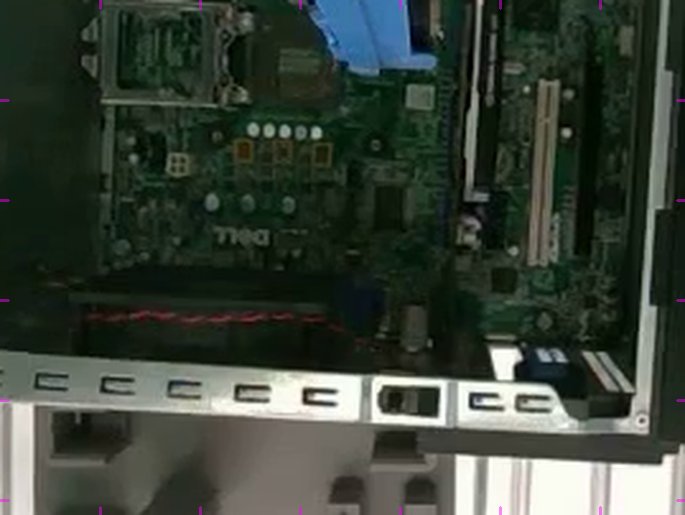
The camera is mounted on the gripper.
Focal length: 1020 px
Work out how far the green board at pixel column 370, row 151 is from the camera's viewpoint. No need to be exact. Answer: Estimated at 0.47 meters.
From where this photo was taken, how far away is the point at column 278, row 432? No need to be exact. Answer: 0.50 meters or so.
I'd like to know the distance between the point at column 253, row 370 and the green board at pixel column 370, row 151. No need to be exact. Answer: Roughly 0.17 meters in a straight line.
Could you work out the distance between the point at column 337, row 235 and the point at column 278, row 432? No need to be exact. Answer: roughly 0.10 meters
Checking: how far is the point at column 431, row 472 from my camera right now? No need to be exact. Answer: I'd say 0.50 meters.
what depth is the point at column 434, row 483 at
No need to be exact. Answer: 0.50 meters, roughly.
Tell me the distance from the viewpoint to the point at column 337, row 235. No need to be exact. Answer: I'd say 0.48 meters.
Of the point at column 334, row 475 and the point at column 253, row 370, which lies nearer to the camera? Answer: It's the point at column 253, row 370.
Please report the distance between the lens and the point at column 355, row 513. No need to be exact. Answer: About 0.48 meters from the camera.
